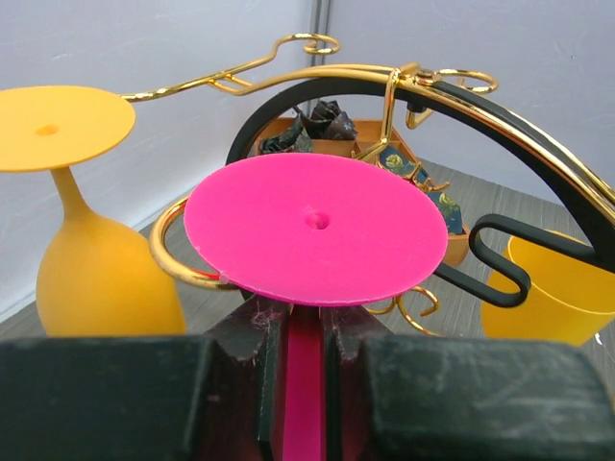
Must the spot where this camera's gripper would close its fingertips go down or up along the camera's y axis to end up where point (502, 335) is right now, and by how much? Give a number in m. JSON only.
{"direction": "down", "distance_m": 0.062}

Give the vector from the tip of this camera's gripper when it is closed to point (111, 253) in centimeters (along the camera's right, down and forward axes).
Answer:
(-10.4, -0.6, 5.4)

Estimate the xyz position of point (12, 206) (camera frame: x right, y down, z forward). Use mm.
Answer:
(-293, -25, 369)

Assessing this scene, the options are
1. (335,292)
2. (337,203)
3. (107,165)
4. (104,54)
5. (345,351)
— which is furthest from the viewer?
(107,165)

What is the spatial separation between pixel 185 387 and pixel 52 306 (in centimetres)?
20.7

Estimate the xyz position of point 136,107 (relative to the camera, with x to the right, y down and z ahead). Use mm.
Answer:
(-207, -151, 452)

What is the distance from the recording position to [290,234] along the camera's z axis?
4.01 inches

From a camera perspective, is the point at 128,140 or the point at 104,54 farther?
the point at 128,140

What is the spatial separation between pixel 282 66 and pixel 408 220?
0.668 meters

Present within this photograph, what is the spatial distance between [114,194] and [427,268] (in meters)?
0.471

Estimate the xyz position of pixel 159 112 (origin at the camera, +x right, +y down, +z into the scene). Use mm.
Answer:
(-193, -156, 488)

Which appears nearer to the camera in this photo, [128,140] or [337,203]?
[337,203]

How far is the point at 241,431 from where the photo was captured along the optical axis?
0.057 m

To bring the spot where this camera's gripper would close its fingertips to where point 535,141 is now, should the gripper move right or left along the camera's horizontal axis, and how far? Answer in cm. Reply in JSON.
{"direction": "right", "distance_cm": 9.0}

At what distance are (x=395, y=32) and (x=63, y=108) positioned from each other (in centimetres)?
65.3

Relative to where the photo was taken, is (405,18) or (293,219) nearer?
(293,219)

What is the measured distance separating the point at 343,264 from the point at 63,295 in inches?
6.70

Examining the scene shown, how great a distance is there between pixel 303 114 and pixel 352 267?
58.0 cm

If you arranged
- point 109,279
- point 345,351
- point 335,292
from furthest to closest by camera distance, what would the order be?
point 109,279 → point 335,292 → point 345,351

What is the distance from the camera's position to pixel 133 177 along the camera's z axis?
0.489m

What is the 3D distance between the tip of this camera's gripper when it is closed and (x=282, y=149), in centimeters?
43.8

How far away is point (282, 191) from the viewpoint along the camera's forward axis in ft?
0.383

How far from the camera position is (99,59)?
39.1cm

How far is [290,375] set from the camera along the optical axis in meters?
0.107

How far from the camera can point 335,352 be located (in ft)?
0.227

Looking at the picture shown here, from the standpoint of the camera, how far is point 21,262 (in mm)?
396

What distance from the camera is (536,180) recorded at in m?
0.678
